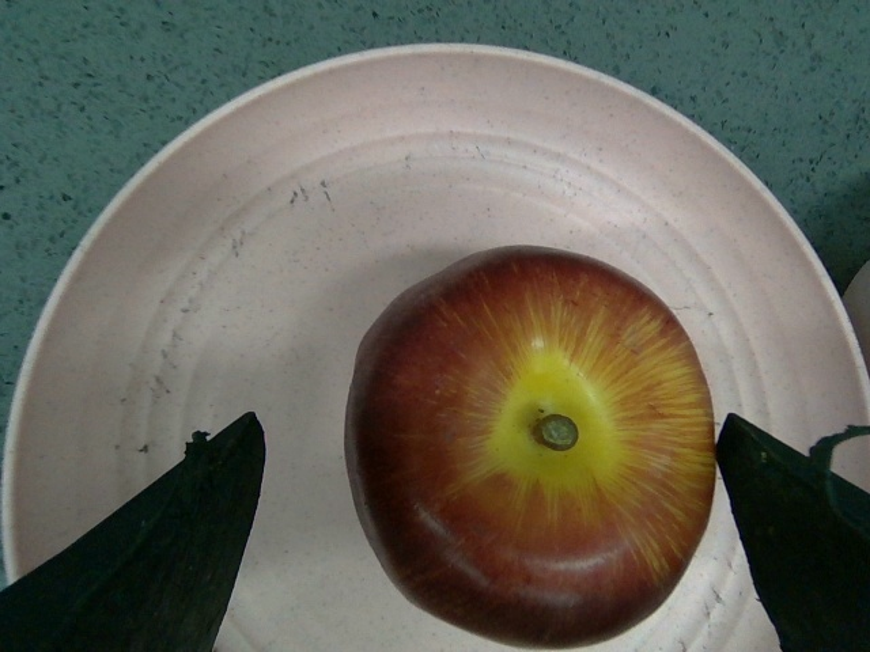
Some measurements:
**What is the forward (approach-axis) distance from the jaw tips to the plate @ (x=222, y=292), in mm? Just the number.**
65

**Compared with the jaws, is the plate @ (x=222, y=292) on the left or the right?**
left

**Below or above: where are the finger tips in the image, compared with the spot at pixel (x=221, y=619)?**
above

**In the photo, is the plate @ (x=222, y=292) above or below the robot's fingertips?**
above

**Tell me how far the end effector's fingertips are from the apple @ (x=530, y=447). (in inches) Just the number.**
0.4

